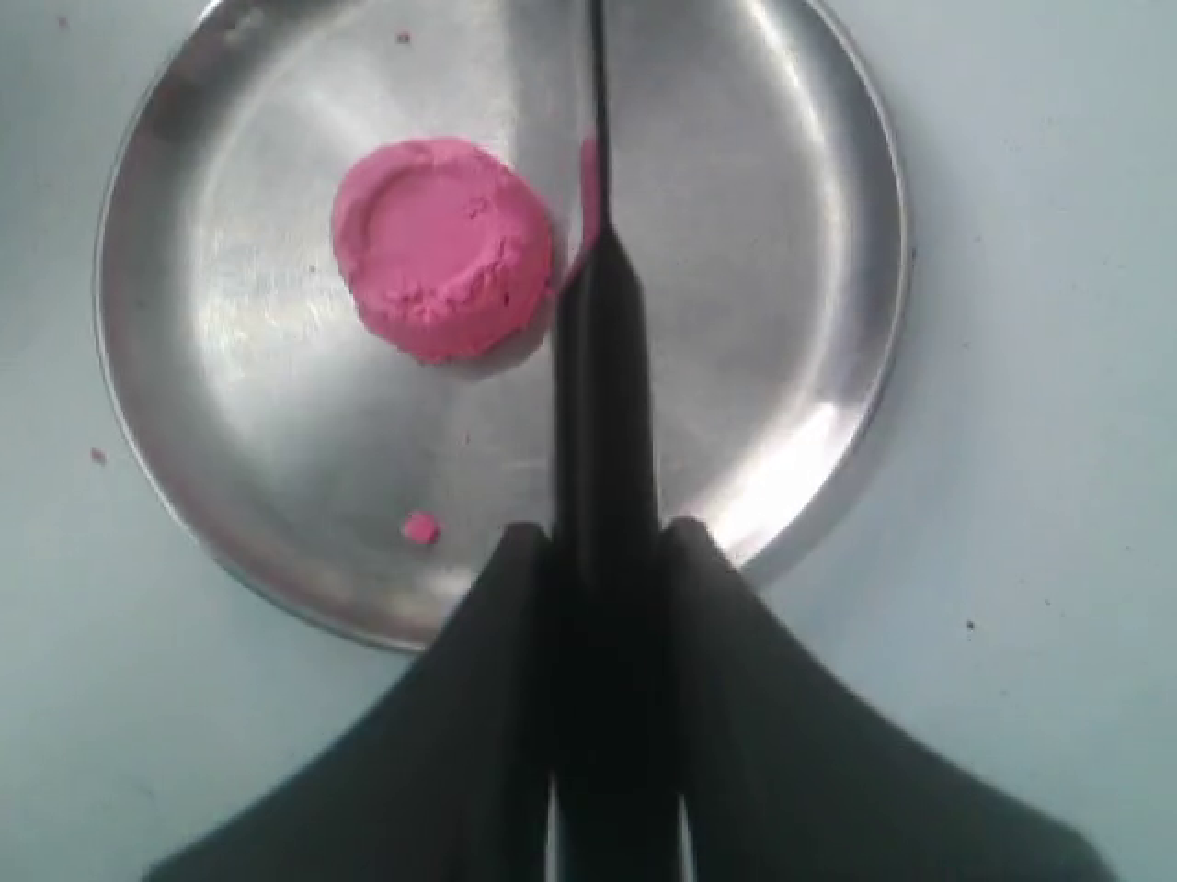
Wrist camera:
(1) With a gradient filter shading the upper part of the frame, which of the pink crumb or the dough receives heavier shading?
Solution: the dough
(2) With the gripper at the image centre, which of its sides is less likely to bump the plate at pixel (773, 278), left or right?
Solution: left
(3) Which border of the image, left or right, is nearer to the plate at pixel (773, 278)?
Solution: right
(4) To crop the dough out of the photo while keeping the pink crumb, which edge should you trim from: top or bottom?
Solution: top
